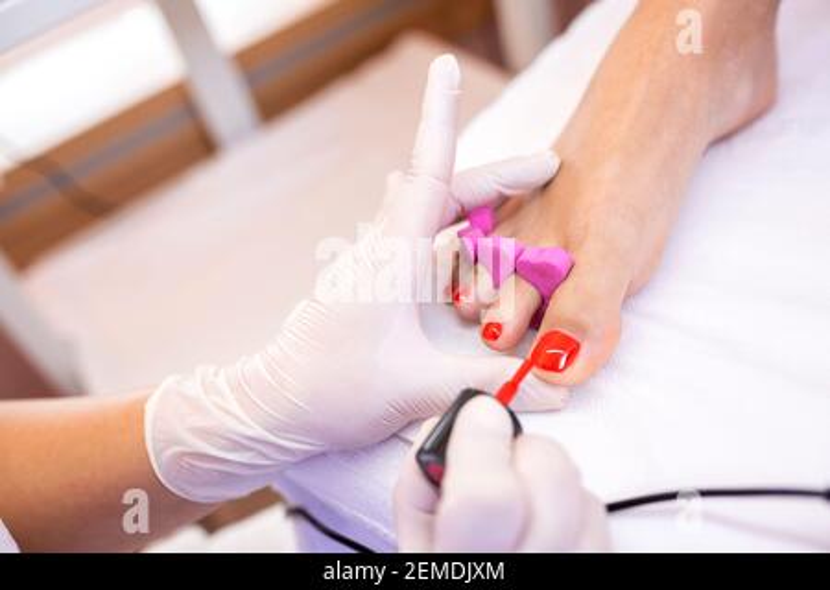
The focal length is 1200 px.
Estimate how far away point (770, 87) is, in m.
0.543
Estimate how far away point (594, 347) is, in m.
0.463
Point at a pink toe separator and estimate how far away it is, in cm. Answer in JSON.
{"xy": [513, 257], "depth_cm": 49.2}
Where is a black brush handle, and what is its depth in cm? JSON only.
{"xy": [443, 434], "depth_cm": 40.2}
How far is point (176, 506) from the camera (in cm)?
50.9
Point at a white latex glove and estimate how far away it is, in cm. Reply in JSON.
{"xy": [342, 343], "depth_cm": 47.1}
